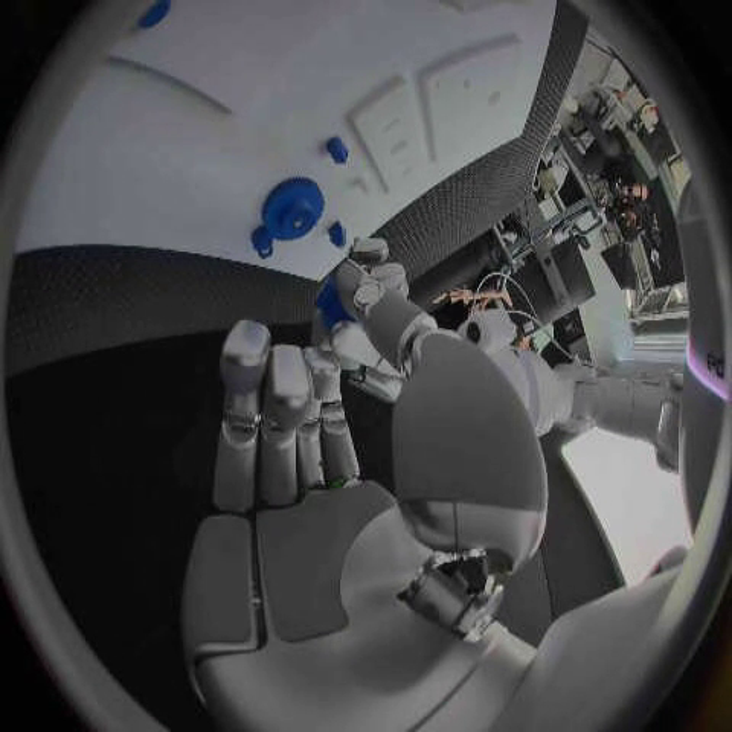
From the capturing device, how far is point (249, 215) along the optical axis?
0.504 feet

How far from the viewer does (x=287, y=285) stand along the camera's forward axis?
308 mm

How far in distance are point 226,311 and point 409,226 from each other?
32.4 cm

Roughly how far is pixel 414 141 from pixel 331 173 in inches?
3.45

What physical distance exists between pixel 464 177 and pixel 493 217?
298 mm

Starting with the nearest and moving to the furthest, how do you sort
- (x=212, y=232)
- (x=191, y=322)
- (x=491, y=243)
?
1. (x=212, y=232)
2. (x=191, y=322)
3. (x=491, y=243)

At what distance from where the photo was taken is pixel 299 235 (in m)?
0.189

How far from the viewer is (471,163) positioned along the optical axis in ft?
0.724

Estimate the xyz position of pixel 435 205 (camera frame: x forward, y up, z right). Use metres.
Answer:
(0.296, 0.219, 0.128)

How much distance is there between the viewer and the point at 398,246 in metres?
0.383

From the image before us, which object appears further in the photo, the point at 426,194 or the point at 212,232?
the point at 426,194

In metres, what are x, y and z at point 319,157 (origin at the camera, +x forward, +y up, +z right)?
(0.140, 0.143, -0.035)

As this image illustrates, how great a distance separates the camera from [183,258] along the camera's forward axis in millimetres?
143

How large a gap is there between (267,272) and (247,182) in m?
0.131

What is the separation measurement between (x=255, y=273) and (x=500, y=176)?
17.47 inches

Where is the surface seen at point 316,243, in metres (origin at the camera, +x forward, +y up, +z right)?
(0.249, 0.129, -0.058)

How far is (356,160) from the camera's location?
15.9 cm

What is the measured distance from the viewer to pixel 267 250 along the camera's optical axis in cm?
17.9

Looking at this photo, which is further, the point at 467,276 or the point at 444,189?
the point at 467,276

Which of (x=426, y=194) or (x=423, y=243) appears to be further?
(x=423, y=243)

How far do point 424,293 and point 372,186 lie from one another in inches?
52.86

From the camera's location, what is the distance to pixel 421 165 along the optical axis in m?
0.193

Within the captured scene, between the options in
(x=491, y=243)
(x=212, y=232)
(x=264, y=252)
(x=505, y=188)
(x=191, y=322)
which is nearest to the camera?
(x=212, y=232)
